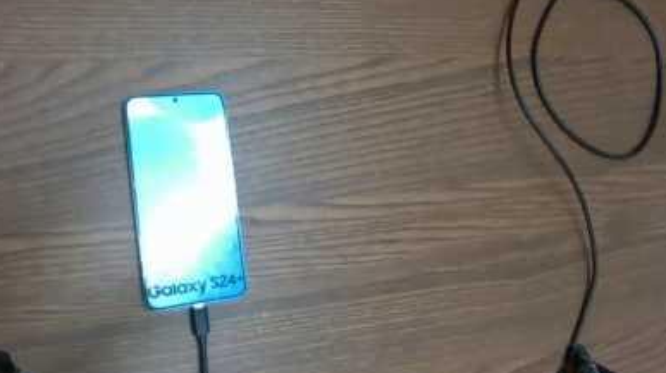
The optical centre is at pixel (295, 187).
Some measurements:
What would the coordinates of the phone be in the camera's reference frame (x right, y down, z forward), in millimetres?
(-88, -48, 415)
